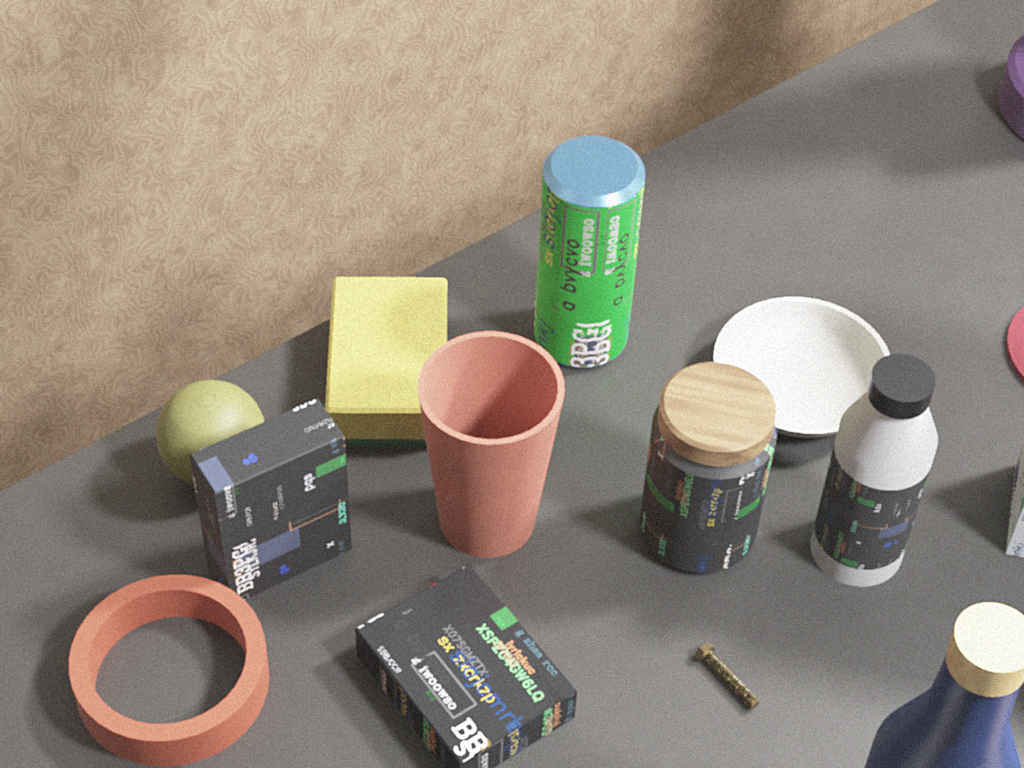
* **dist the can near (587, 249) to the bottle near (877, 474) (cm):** 20
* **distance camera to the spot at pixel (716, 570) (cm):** 101
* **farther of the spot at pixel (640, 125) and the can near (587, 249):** spot at pixel (640, 125)
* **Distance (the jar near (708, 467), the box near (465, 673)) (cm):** 15
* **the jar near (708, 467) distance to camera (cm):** 94
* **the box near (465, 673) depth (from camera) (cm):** 94
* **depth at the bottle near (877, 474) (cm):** 94
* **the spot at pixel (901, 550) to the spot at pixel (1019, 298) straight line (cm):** 22
